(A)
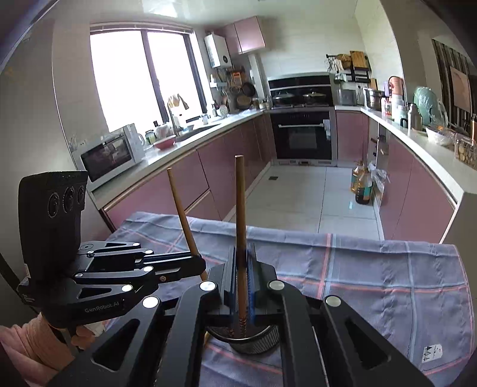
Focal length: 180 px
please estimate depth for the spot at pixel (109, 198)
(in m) 0.68 m
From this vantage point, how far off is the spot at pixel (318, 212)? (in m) 1.51 m
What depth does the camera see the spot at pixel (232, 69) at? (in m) 2.19 m
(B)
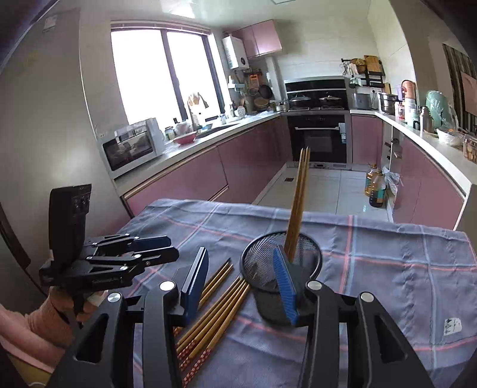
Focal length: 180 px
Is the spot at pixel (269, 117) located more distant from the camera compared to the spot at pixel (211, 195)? yes
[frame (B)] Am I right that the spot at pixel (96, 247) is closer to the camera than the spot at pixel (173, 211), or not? yes
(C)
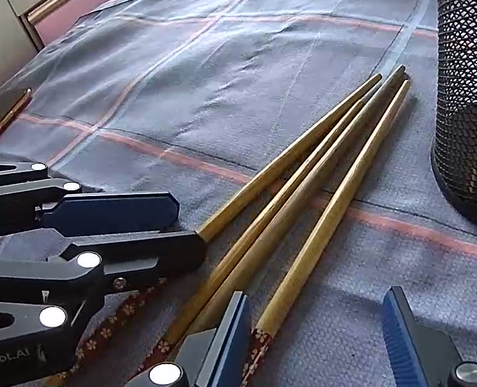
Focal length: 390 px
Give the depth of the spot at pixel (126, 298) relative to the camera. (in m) 0.15 m
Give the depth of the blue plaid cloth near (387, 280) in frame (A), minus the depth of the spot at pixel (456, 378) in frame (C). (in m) 0.14 m
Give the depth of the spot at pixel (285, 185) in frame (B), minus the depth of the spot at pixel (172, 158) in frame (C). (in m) 1.86 m
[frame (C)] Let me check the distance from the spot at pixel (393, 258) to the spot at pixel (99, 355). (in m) 0.12 m
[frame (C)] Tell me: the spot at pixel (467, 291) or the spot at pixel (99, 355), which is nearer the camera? the spot at pixel (467, 291)
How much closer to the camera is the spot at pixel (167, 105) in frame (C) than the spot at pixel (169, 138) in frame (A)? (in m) 0.89 m
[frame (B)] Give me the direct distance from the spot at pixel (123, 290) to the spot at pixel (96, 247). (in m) 0.18 m
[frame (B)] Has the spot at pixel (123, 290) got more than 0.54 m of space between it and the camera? no
